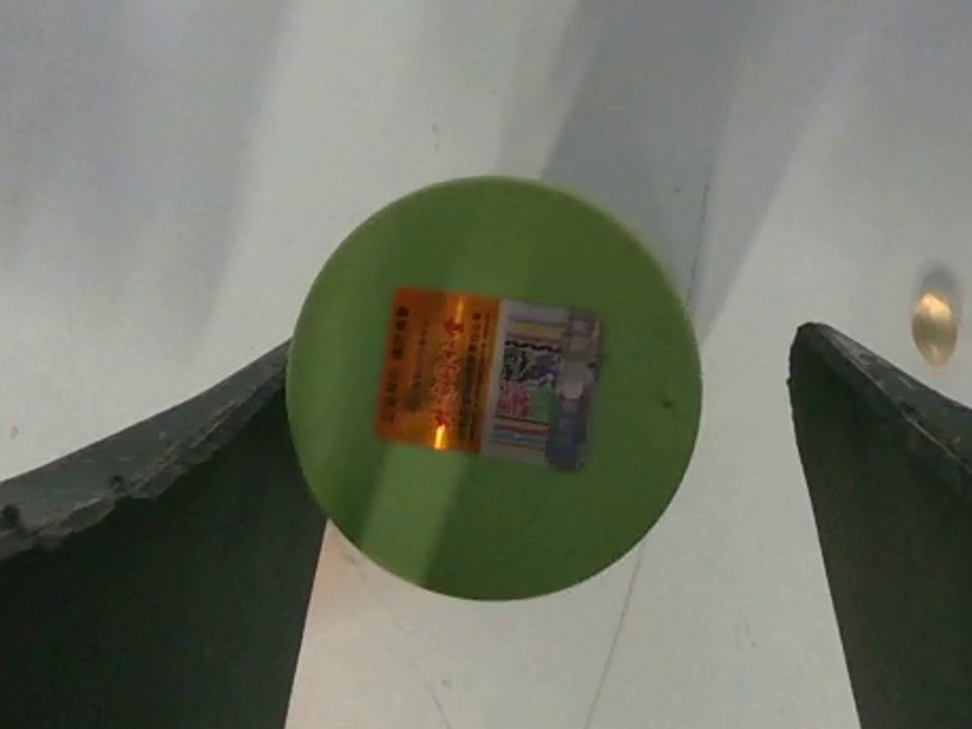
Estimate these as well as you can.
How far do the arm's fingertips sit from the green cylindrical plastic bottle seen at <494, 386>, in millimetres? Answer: 50 mm.
